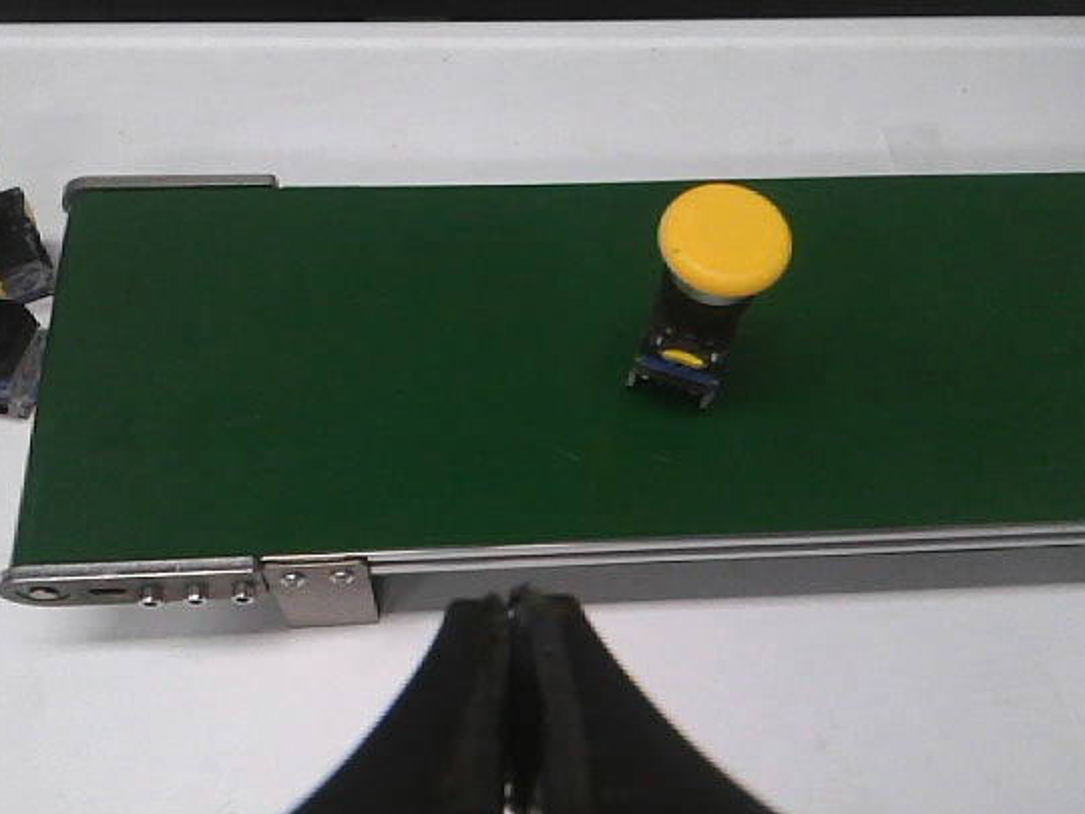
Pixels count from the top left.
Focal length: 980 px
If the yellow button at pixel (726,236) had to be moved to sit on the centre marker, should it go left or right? left
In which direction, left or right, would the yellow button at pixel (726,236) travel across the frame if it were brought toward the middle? left
